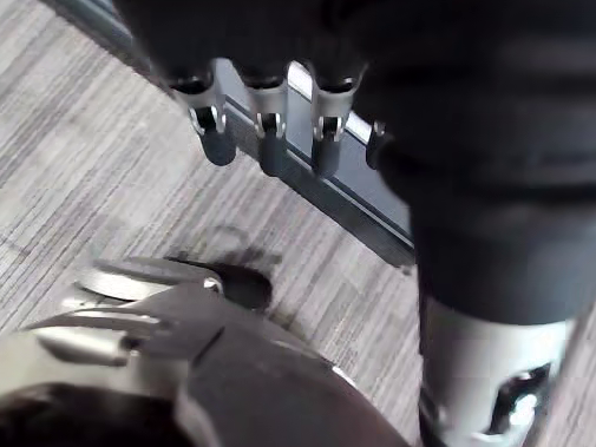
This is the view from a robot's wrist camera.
Query: Does the gap between the lens and the floor at <43, 198> exceed 100 centimeters?
a. Yes
b. No
Result: b
Query: What depth does the camera see pixel <154, 47> at?
a. 21 centimeters
b. 4 centimeters
c. 10 centimeters
d. 45 centimeters
Result: c
Query: Determine the distance from pixel <208, 361> to pixel <20, 319>.
a. 133 centimeters
b. 55 centimeters
c. 209 centimeters
d. 85 centimeters
Result: b
Query: Distance, pixel <404, 236> to the floor at <43, 198>?
a. 15 centimeters
b. 8 centimeters
c. 53 centimeters
d. 28 centimeters
Result: c
Query: depth of pixel <404, 236>
a. 52 centimeters
b. 113 centimeters
c. 77 centimeters
Result: a
Query: What depth would a depth sensor at the camera report for pixel <84, 129>?
a. 95 centimeters
b. 57 centimeters
c. 159 centimeters
d. 34 centimeters
Result: b
